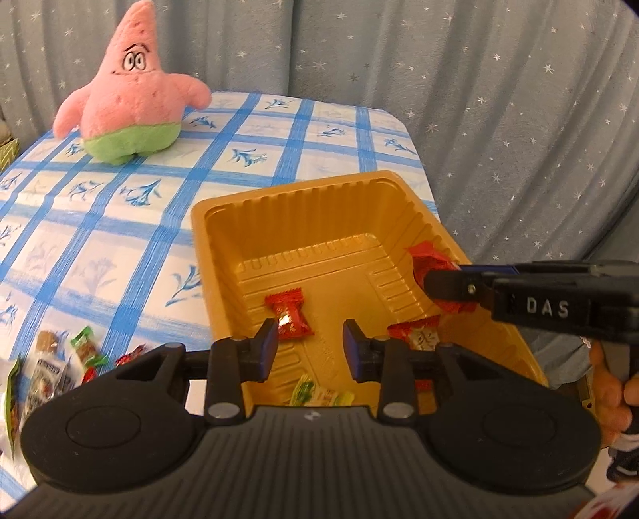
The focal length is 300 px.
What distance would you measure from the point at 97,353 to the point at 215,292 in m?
0.135

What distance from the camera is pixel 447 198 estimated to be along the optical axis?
2.798ft

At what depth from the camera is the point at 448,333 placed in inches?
9.65

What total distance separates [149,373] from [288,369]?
0.166 metres

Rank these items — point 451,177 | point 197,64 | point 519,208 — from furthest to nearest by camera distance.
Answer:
point 519,208
point 451,177
point 197,64

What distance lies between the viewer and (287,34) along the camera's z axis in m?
0.496

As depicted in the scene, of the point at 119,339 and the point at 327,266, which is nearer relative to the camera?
the point at 119,339

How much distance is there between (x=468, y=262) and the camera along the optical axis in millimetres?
236

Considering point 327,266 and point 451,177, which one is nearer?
point 327,266

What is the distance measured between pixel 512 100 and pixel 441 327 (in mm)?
707

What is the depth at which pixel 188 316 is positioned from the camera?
0.823ft

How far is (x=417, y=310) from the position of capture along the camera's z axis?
276 millimetres

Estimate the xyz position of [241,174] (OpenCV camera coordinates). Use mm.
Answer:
(-95, -106, 386)

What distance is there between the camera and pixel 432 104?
0.625m

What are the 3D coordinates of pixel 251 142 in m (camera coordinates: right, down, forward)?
(-0.095, -0.175, 0.445)

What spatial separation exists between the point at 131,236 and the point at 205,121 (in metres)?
0.293

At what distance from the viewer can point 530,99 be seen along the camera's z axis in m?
0.541

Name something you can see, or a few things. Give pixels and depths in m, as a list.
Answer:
- pink starfish plush [132, 92]: 0.298 m
- red candy [290, 313]: 0.242 m
- gold plastic tray [304, 200]: 0.278 m
